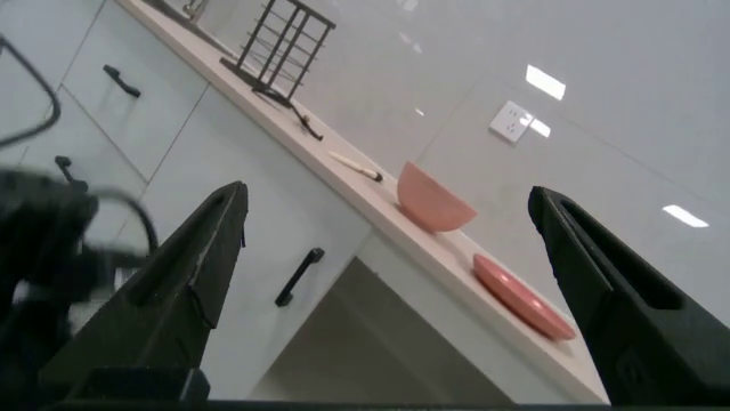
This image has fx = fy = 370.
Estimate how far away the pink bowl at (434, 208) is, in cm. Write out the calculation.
True span ~ 12.3 cm
Edge pixels: (398, 181), (460, 227)
Span in the image = sqrt((460 - 398)**2 + (227 - 181)**2) = 77 px
Depth = focal length * true span / span in the image = 370 * 12.3 / 77 = 59.1 cm
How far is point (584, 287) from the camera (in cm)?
9.1
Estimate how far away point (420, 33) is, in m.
1.10
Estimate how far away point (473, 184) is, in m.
1.01
